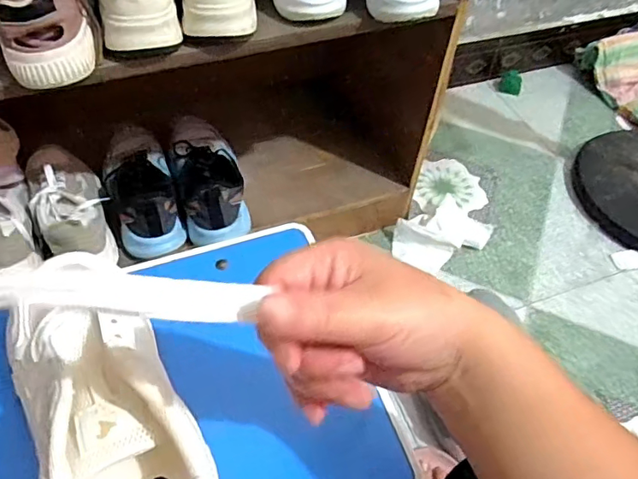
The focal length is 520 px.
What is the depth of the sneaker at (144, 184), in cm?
85.9
